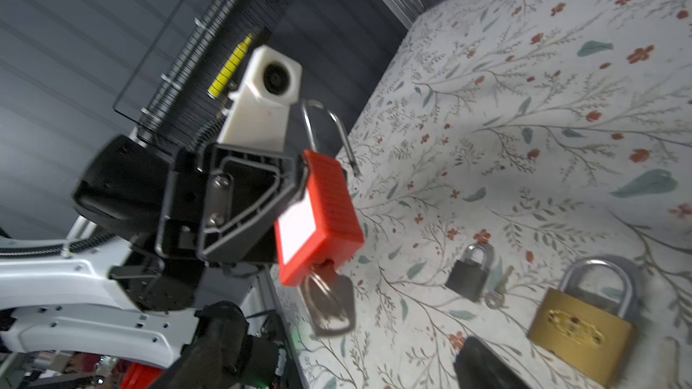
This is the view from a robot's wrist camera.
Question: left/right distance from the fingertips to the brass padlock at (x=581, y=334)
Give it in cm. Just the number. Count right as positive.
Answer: 16

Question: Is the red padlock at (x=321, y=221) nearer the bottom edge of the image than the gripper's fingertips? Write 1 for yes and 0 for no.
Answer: 0

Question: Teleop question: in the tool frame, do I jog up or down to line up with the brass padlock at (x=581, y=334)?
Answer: down

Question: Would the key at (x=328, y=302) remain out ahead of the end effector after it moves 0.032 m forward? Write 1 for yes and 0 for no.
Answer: 0

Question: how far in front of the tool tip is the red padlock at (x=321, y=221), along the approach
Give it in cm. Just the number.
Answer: 3

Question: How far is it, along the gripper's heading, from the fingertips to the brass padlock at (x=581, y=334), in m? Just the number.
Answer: 0.06

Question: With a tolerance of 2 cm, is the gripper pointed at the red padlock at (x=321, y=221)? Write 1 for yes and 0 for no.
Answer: 0

